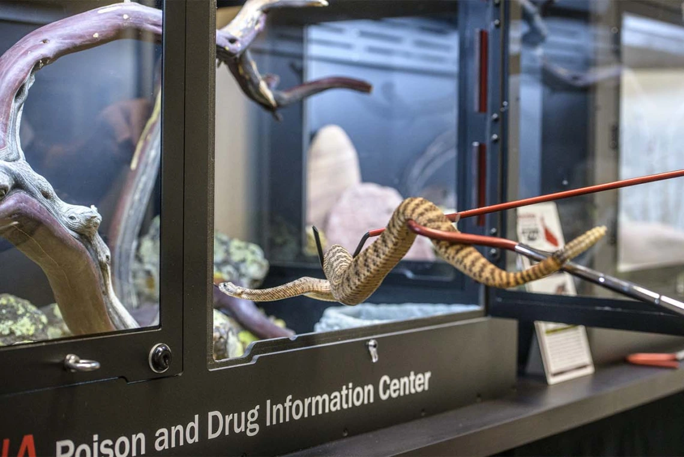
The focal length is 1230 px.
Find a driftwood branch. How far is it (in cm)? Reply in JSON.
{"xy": [135, 204], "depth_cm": 151.0}
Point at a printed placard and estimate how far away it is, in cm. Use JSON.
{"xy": [552, 334], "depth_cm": 196.2}
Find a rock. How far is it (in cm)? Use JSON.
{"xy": [382, 314], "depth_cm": 182.0}
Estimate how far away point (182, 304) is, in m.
1.374
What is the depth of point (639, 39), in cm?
229.6
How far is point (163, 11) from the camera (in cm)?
135.9
